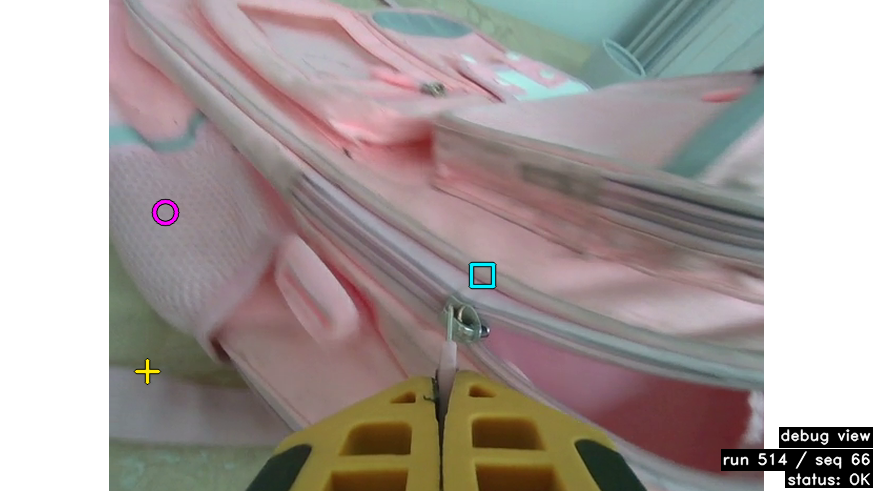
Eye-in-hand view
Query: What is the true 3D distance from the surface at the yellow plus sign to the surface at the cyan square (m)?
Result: 0.160
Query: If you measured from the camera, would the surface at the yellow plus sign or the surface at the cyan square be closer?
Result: surface at the cyan square
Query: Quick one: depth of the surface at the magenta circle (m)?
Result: 0.155
